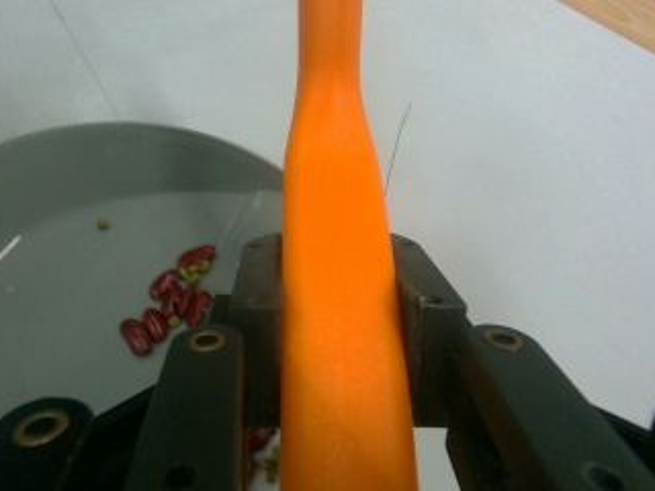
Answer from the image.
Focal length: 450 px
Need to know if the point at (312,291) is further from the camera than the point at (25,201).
no
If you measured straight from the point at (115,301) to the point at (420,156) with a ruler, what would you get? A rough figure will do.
16 cm
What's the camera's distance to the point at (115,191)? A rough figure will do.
21 cm
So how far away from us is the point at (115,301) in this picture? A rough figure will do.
18 cm
